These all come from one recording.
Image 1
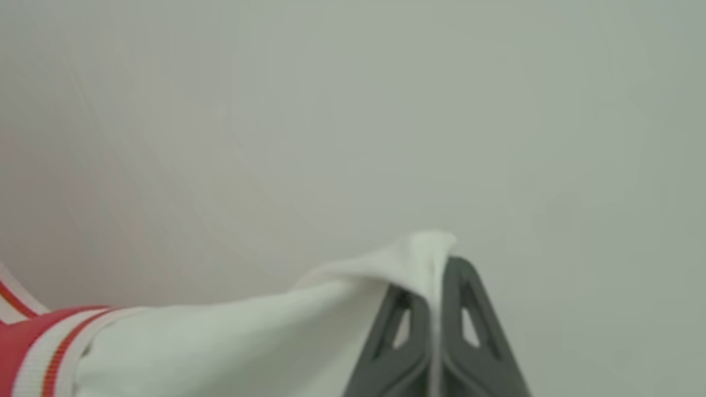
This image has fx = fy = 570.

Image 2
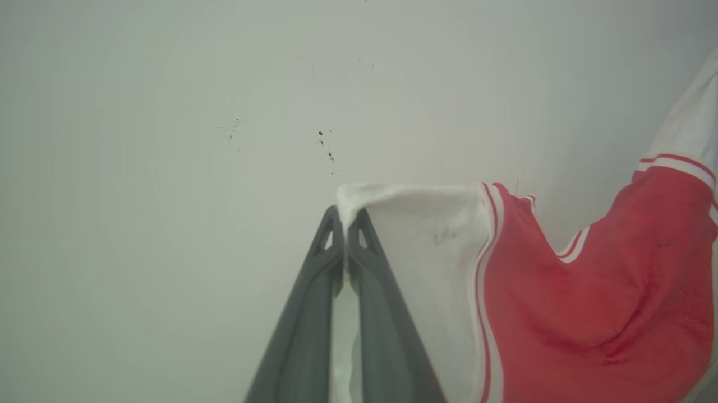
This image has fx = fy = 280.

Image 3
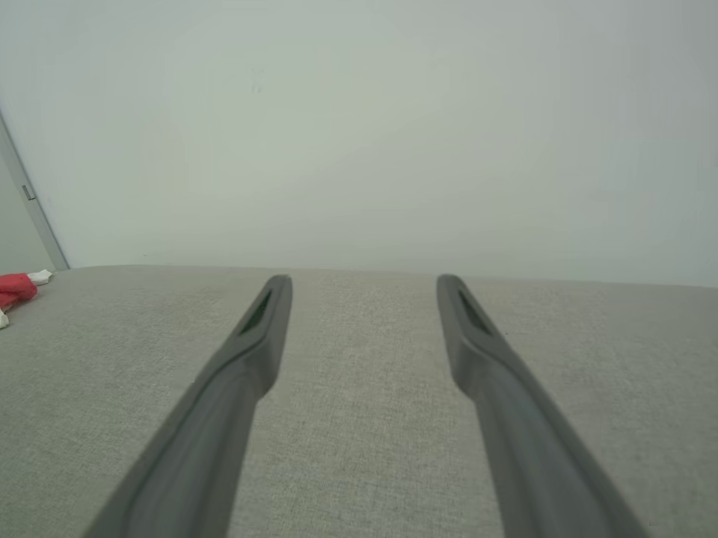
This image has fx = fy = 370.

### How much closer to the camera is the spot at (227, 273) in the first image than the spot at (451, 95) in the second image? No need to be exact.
8 centimeters

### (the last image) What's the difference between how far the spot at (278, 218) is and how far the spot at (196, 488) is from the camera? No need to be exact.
approximately 66 centimeters

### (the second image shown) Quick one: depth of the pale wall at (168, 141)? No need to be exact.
approximately 32 centimeters

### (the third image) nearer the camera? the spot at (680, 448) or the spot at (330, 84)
the spot at (680, 448)

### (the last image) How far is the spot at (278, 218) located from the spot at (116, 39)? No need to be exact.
approximately 44 centimeters

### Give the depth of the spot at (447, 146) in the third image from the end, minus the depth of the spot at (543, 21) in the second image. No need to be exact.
-13 centimeters

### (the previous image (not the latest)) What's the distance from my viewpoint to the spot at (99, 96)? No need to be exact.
approximately 30 centimeters

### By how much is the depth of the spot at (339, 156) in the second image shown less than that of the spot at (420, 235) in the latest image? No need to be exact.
28 centimeters

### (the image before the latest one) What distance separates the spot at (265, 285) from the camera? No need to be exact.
approximately 35 centimeters

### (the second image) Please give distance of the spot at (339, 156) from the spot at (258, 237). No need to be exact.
approximately 15 centimeters

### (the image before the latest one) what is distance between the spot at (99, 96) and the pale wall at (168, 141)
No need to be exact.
approximately 9 centimeters

